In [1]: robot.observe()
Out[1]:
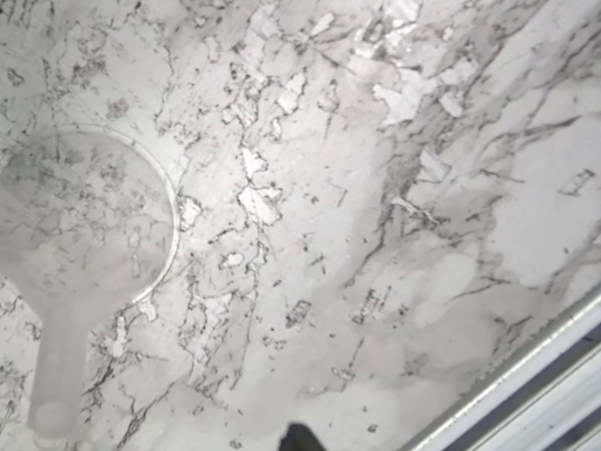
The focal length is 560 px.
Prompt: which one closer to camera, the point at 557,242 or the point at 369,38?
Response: The point at 369,38

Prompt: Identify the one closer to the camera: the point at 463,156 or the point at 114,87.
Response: The point at 114,87

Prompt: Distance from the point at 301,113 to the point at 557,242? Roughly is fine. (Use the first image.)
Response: 10cm

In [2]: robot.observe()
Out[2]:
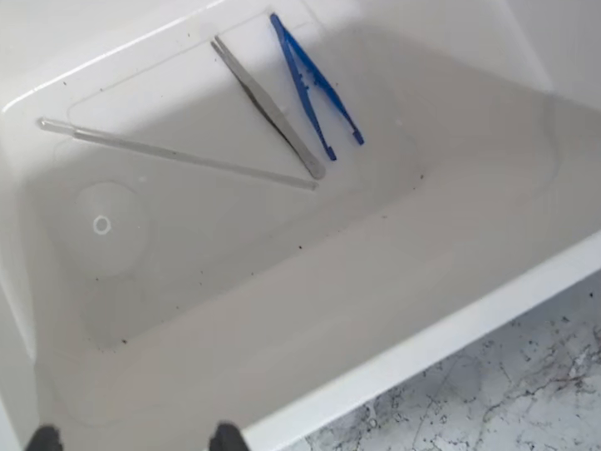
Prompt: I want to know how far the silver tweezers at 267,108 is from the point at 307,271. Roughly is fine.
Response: 11cm

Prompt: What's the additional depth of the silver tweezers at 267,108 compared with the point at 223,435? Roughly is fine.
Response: 31cm

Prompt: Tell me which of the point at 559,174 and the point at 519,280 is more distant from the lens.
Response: The point at 559,174

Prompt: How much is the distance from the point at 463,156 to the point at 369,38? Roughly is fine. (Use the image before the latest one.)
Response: 5cm

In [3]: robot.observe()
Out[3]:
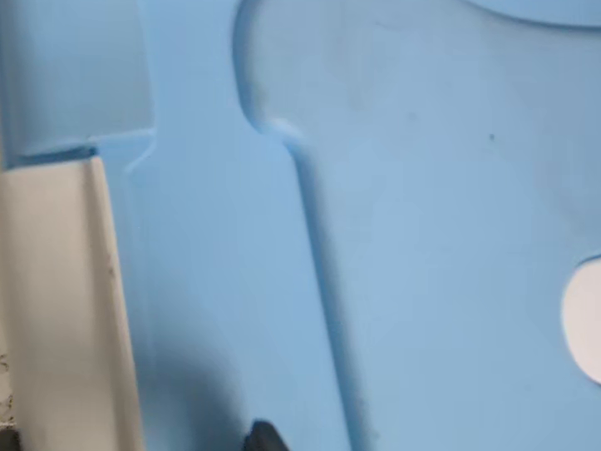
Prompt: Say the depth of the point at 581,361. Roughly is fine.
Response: 14cm

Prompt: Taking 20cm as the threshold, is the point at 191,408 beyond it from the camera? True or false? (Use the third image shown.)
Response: False

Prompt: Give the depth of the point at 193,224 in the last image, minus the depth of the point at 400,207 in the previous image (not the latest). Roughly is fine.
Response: -34cm

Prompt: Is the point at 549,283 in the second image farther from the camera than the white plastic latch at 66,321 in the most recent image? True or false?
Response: True

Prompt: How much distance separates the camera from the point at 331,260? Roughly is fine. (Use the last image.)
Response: 11cm

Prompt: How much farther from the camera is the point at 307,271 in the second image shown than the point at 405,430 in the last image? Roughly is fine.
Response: 29cm

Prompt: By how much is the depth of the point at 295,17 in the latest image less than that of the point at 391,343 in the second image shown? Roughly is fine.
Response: 13cm

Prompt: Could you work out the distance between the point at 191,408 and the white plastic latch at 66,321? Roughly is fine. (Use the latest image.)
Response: 3cm

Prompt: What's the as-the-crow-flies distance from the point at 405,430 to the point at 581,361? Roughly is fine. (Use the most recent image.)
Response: 5cm

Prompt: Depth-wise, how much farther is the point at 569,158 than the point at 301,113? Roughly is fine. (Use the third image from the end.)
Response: 3cm

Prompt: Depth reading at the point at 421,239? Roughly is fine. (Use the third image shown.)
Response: 13cm

